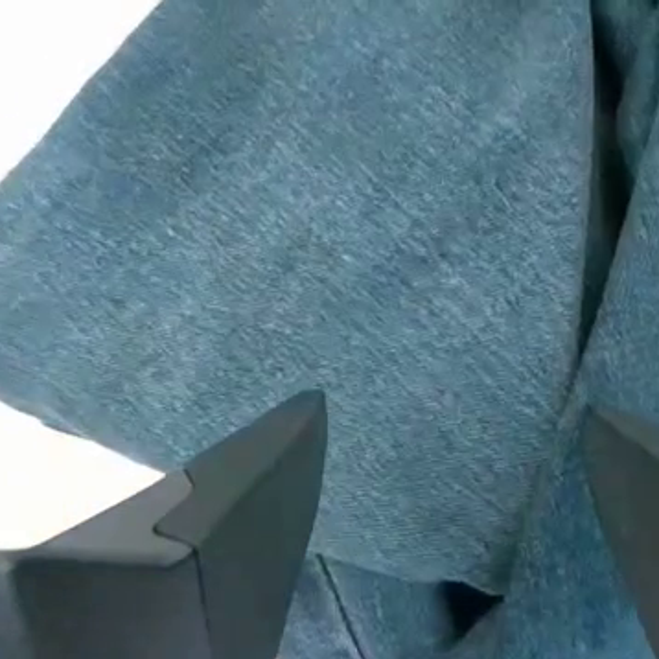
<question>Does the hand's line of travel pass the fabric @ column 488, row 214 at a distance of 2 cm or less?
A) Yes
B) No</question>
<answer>B</answer>
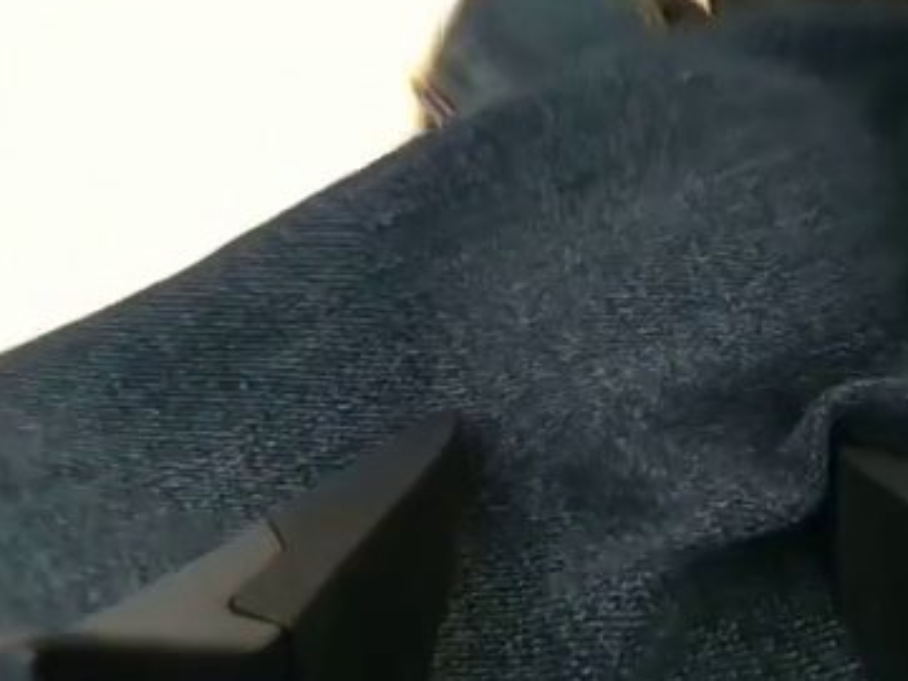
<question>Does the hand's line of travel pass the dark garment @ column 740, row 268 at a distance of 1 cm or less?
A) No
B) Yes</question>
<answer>A</answer>
